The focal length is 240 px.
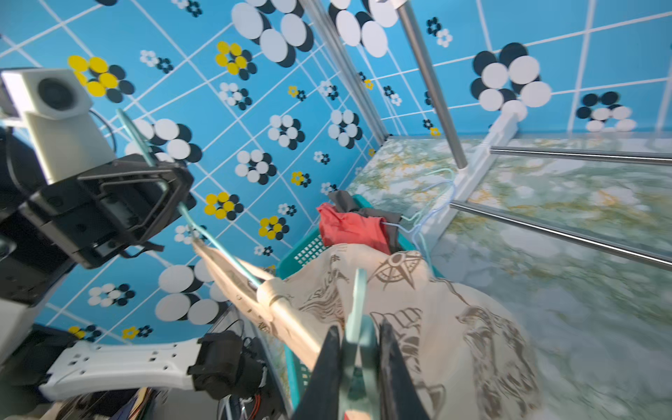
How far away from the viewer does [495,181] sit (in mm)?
500

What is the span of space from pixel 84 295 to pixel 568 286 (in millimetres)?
977

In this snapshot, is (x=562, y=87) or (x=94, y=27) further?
(x=94, y=27)

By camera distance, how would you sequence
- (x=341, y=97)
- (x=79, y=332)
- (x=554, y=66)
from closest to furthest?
(x=554, y=66) < (x=79, y=332) < (x=341, y=97)

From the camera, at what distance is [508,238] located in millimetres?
411

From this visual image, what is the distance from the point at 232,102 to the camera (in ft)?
2.16

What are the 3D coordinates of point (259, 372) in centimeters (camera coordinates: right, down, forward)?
(-18.2, 31.8, 47.6)

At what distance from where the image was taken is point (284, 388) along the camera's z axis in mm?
452

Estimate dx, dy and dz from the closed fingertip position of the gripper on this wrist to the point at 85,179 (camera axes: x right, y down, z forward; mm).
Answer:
(-211, -70, 91)

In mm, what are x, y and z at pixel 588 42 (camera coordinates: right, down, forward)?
(402, -256, 392)

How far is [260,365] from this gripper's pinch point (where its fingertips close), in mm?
507

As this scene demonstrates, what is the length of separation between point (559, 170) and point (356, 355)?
21.45 inches

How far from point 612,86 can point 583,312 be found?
37.9cm

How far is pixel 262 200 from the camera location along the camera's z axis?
759mm

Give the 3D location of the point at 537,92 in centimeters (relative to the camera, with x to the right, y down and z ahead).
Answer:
(39.6, -22.3, 49.4)

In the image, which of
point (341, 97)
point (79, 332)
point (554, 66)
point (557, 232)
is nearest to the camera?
point (557, 232)

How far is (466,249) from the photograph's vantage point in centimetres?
43.8

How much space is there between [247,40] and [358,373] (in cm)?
80.1

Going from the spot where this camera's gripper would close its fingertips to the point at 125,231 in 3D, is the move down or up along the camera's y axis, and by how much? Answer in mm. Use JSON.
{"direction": "up", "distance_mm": 29}

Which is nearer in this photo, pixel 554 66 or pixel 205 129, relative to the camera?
pixel 554 66

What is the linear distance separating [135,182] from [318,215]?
691 mm

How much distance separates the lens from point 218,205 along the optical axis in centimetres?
68.9

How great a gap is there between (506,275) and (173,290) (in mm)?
817

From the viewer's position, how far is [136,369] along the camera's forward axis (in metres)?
0.39

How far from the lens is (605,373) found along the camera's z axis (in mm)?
259

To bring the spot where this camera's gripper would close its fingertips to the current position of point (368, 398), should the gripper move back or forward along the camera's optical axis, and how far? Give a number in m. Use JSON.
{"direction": "back", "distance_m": 0.033}

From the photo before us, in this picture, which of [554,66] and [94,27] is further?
[94,27]
